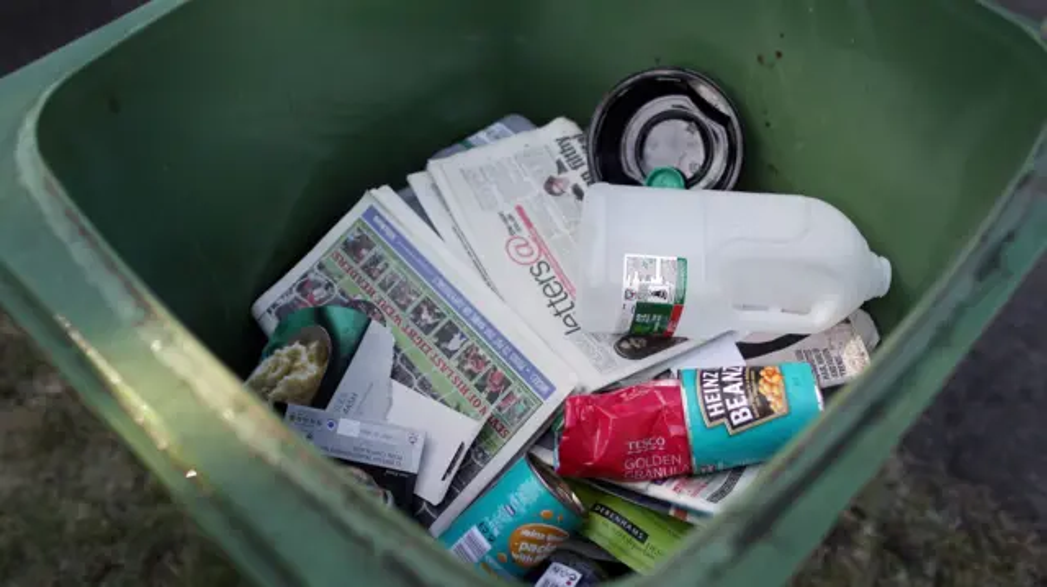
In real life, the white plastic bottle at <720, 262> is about 251 mm long.
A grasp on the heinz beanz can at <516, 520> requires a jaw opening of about 66 mm.
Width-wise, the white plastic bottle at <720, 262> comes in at 115 mm.
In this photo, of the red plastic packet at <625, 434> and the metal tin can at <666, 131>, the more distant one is the metal tin can.
